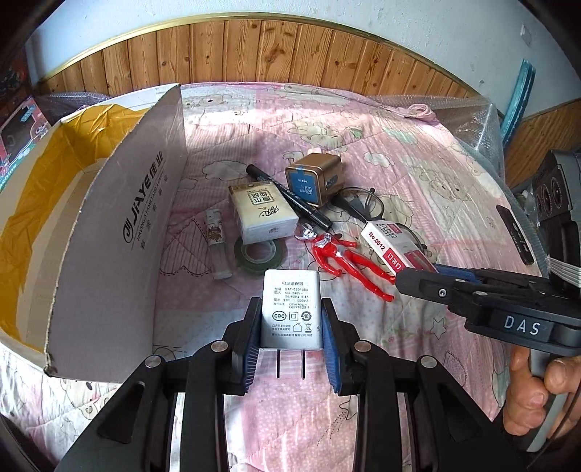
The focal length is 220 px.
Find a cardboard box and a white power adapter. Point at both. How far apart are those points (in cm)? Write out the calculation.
Cardboard box: at (120, 232), depth ≈ 12.0 cm
White power adapter: at (291, 308), depth ≈ 10.8 cm
Difference in the image plane ≈ 12.4 cm
Depth difference = 12.0 - 10.8 = 1.2 cm
Total distance = sqrt(difference in the image plane^2 + depth difference^2) = sqrt(12.4^2 + 1.2^2) = 12.5 cm
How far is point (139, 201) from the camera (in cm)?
14.9
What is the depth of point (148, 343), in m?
0.148
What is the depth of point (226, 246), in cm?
22.2
